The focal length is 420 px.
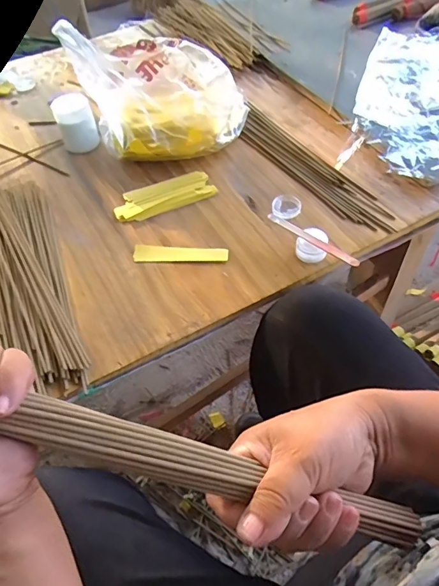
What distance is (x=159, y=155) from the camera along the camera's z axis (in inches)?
23.85

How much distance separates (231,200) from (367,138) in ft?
0.70

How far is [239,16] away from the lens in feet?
2.88

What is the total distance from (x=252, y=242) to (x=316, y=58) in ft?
1.49

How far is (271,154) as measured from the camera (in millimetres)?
623

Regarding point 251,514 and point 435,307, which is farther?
point 435,307

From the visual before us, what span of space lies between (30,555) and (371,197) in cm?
52.2

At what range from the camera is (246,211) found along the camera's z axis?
561 mm

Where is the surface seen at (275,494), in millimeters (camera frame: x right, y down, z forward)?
(30, 108, 226)

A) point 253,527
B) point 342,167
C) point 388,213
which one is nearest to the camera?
point 253,527

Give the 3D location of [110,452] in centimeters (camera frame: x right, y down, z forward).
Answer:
(-5.7, 8.4, 22.1)

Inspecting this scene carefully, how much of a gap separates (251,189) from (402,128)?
0.755ft

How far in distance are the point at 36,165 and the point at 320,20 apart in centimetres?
64.4

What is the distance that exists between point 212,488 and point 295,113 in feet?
2.02

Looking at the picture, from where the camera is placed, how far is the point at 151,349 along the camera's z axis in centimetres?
44.5

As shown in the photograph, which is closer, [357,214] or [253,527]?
[253,527]

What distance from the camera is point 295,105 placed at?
702 mm

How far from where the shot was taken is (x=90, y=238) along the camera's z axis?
54.5 cm

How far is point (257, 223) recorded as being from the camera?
0.55 meters

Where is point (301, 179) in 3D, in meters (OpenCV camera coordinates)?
(0.114, -0.157, 0.586)

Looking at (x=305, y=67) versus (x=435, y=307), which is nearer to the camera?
(x=305, y=67)

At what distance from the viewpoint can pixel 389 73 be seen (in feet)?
2.18

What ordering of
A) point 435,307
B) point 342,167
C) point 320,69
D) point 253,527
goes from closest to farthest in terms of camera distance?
1. point 253,527
2. point 342,167
3. point 320,69
4. point 435,307
